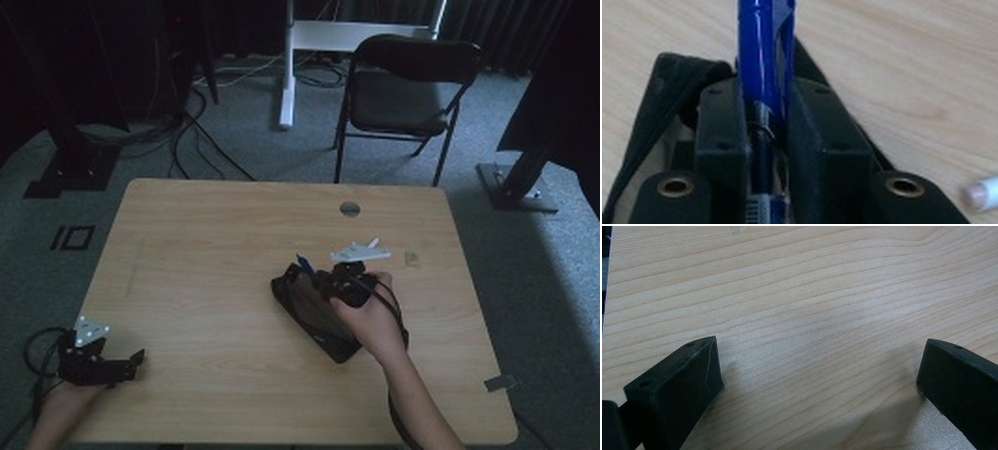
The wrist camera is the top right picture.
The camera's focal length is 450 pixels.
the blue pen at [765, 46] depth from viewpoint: 0.112 metres
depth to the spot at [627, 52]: 0.267 metres
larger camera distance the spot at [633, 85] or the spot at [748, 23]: the spot at [633, 85]
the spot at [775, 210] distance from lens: 0.090 metres
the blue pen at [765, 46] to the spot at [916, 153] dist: 0.146 metres
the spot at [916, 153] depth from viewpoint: 0.237 metres
